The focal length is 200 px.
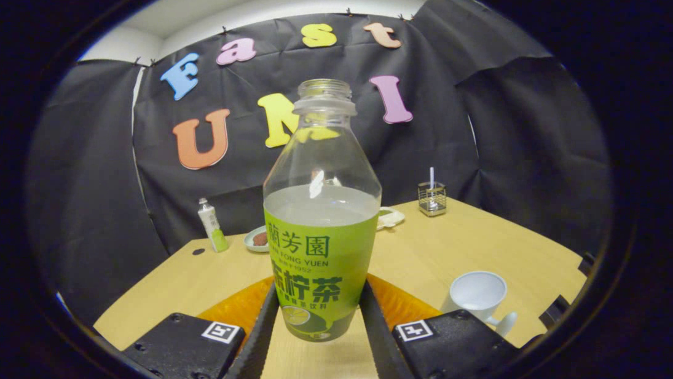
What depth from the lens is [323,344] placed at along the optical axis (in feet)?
0.603

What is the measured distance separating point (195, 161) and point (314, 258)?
934mm

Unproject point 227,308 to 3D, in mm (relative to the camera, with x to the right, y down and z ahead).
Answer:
(-59, 75, 77)

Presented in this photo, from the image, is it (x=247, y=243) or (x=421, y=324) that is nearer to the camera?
(x=421, y=324)

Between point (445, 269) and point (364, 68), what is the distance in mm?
1030

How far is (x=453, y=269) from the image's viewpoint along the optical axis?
0.983ft

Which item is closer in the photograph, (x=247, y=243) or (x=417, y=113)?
(x=247, y=243)

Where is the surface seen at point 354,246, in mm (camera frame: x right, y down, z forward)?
(8, 29, 84)

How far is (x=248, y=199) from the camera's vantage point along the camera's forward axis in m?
0.807

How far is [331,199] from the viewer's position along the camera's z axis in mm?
82

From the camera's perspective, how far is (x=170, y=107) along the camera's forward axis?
0.669 metres

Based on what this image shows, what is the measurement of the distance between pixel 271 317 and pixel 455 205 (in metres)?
0.749

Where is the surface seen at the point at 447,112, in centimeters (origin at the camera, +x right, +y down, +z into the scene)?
(62.2, -49.5, 89.1)

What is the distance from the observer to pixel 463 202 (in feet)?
3.065

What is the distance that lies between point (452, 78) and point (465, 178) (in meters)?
0.695

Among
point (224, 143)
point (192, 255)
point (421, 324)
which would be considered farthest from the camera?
point (224, 143)

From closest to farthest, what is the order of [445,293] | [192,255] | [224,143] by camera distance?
[445,293], [192,255], [224,143]

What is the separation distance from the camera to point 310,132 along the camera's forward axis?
9.1 cm

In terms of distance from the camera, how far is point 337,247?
8.0 cm

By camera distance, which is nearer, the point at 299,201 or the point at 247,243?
the point at 299,201

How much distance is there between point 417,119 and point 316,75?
21.99 inches

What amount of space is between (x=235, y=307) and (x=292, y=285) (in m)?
0.041

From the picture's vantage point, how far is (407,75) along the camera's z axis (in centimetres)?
85.2
